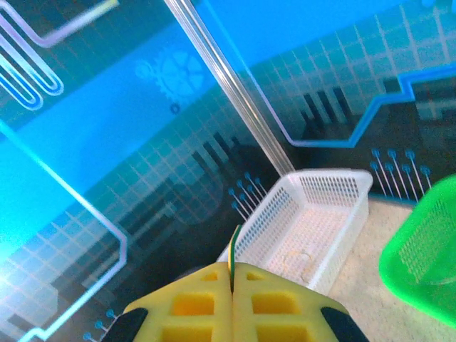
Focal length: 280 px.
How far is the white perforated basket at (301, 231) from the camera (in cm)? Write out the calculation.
Physical size ≈ 24.7 cm
Edge pixels: (261, 201), (356, 237)
Size in the image = √((356 − 261)² + (237 − 201)²) = 102 px
Depth = focal length × physical size ÷ size in the image = 280 × 24.7 ÷ 102 = 67.8 cm
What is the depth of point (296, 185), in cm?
77.8
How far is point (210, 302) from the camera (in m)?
0.072
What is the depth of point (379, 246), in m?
0.569
